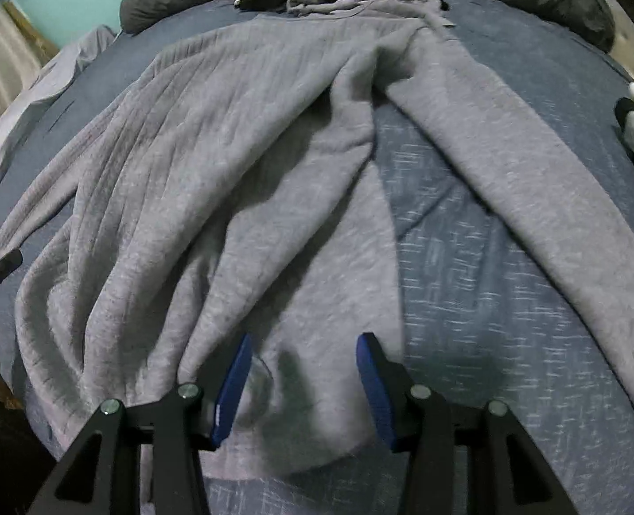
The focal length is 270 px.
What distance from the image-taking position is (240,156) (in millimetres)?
158

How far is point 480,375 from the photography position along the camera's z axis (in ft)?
0.387

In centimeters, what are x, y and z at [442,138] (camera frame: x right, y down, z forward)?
(9.6, -9.1, 17.8)

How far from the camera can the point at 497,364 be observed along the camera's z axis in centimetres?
11.8

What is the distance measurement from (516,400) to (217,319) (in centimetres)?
17.3

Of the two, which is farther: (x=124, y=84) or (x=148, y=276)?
(x=124, y=84)

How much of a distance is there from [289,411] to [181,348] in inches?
2.76

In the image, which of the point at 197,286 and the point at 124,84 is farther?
the point at 124,84

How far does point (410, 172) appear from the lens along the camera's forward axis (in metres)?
0.185

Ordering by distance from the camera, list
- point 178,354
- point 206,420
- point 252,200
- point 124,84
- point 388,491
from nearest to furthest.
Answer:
point 206,420 < point 388,491 < point 178,354 < point 252,200 < point 124,84

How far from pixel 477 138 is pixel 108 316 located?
28.3 cm

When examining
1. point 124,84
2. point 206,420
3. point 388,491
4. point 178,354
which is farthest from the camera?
point 124,84

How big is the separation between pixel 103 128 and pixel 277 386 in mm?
468

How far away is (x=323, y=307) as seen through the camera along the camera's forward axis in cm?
15.1

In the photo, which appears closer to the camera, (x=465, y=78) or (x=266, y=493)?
(x=266, y=493)

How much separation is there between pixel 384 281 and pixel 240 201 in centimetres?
10.1

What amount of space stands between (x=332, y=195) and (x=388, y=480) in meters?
0.168

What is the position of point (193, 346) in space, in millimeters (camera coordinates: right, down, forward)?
(-65, 47, 129)

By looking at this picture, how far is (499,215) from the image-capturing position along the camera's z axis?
0.496 ft

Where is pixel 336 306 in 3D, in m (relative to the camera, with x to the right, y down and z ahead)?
(0.011, 0.027, 0.150)

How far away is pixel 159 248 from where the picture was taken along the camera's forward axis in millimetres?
137

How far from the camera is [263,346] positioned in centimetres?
14.5

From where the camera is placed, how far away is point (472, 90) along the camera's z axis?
0.192 m
